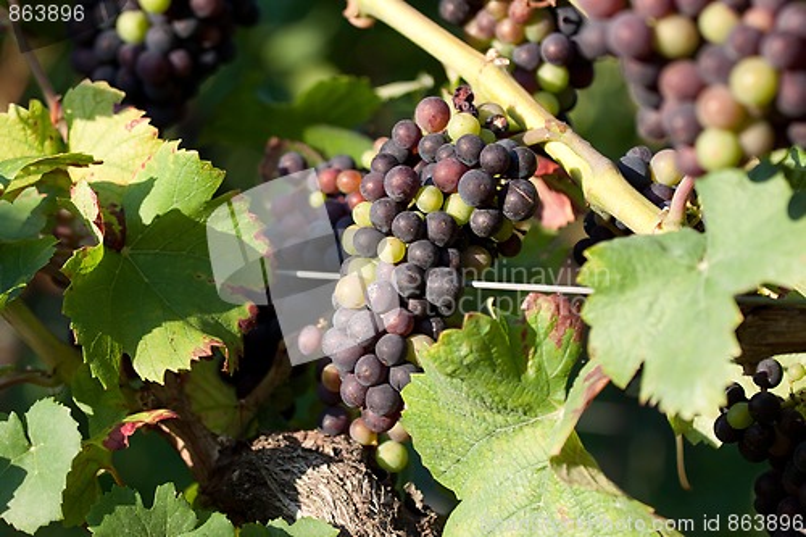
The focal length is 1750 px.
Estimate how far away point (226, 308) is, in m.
0.698
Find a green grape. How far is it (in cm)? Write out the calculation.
Position in the image: (753, 81)
Edge pixels: (739, 62), (769, 102)
Apparent size = √((769 - 739)² + (102 - 62)²) = 50 px
True size ≈ 1.5 cm
Distance = focal length · true size / apparent size = 1750 · 1.5 / 50 = 52.5 cm
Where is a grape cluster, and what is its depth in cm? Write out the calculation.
Position in the image: (416, 252)
Edge pixels: (336, 432), (484, 104)
Apparent size = √((484 - 336)² + (432 - 104)²) = 360 px
True size ≈ 13.7 cm
Distance = focal length · true size / apparent size = 1750 · 13.7 / 360 = 66.6 cm
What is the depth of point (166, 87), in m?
0.832
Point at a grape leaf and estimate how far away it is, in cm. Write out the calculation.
Position in the image: (513, 428)
Edge pixels: (465, 318), (558, 534)
Apparent size = √((558 - 465)² + (534 - 318)²) = 235 px
True size ≈ 8.7 cm
Distance = focal length · true size / apparent size = 1750 · 8.7 / 235 = 64.8 cm
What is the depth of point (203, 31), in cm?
82.9
